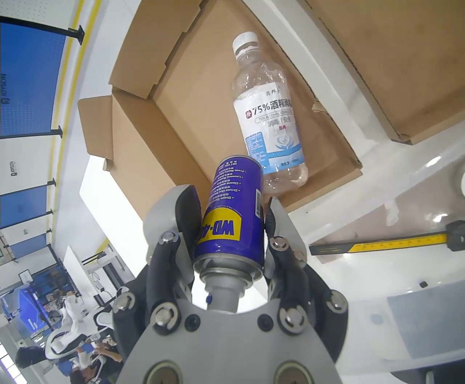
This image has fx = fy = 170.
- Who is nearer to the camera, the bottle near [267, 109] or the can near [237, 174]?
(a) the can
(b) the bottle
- a
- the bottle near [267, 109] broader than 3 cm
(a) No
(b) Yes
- b
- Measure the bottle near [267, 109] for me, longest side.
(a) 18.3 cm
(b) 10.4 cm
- a
